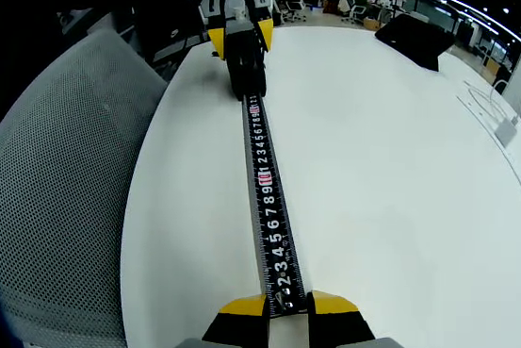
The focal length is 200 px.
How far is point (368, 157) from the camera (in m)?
0.18
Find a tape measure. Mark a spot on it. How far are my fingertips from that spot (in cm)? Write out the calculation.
Where the fingertips would meet: pixel (288, 292), depth ≈ 12.5 cm
Tape measure: pixel (276, 252), depth ≈ 13.5 cm
Ahead = object depth − fingertip depth = 13.5 − 12.5 = 1.0 cm
Right of the fingertips ≈ -0.8 cm
Down from the fingertips ≈ -2.6 cm
Total distance = √(ahead² + right² + down²) = √(1.0² + (-0.8)² + (-2.6)²) = 2.9 cm
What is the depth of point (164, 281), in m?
0.13
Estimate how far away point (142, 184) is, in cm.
18.0
